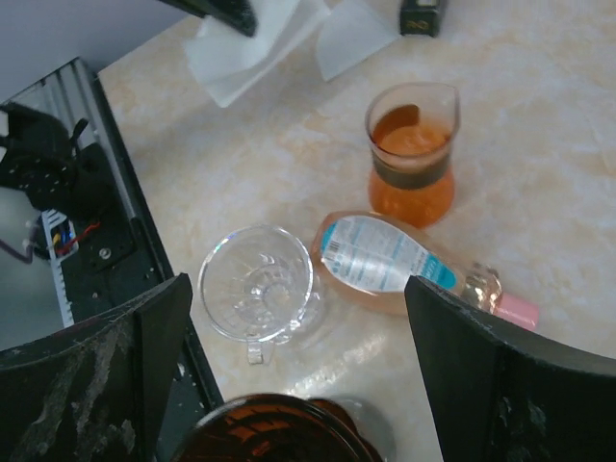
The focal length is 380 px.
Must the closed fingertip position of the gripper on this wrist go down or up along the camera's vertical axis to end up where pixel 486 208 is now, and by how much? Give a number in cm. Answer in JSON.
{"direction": "up", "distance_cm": 4.7}

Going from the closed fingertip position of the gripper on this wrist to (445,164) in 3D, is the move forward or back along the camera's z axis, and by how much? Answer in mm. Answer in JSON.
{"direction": "forward", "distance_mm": 163}

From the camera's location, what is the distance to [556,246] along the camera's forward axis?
358mm

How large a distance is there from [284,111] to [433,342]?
0.429 meters

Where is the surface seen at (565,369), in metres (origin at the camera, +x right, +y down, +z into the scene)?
(0.044, 0.023, 0.064)

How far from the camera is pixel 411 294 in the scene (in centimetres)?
14.4

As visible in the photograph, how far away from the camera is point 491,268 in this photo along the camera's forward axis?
33.1cm

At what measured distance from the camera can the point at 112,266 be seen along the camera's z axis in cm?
46.2

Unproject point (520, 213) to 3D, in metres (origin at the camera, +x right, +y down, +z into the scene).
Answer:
(0.214, -0.021, 0.377)

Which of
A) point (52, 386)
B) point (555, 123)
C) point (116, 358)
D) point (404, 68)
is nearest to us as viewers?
point (52, 386)

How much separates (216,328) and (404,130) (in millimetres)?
269

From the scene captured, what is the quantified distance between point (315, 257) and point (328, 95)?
236mm

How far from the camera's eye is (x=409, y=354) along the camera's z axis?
0.355m

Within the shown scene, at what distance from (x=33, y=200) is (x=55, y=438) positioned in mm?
433

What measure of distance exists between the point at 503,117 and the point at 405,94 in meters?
0.172

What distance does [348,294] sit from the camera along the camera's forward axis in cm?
35.5

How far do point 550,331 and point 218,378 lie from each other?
32.1 cm

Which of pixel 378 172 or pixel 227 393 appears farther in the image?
pixel 227 393

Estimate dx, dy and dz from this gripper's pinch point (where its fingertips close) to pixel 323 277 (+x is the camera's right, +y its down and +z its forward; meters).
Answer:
(0.019, 0.022, 0.219)

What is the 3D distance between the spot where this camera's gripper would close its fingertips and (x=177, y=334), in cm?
4.8

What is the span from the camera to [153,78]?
58.0 cm

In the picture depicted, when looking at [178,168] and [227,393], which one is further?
[178,168]

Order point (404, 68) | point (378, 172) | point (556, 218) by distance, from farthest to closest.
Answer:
1. point (404, 68)
2. point (556, 218)
3. point (378, 172)

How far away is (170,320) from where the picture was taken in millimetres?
126

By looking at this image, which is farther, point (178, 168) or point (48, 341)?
point (178, 168)

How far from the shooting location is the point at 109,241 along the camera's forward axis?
0.471 m

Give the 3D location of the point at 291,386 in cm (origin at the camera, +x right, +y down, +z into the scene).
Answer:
(-1.6, 15.0, 36.9)
